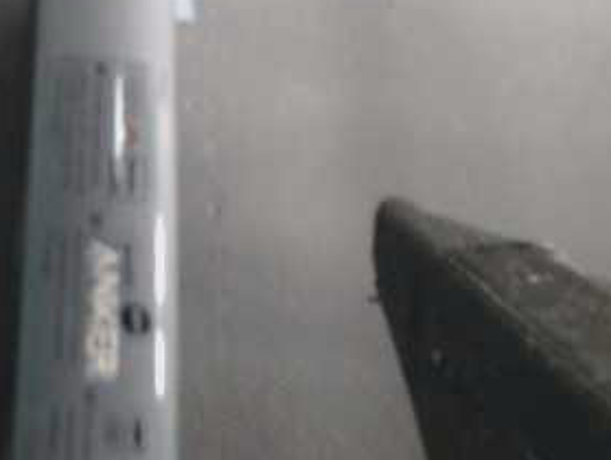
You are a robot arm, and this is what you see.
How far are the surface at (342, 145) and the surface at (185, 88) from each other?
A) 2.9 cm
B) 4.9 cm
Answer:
A
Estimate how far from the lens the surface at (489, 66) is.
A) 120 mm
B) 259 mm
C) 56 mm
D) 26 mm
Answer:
B
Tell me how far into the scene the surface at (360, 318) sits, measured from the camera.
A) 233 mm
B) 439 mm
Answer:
A
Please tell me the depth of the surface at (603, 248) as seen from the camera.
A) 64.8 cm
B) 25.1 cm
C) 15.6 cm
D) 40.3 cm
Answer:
B
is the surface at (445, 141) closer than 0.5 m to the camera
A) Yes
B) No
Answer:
A
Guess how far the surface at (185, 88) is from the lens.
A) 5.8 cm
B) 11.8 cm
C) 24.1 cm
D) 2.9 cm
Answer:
C
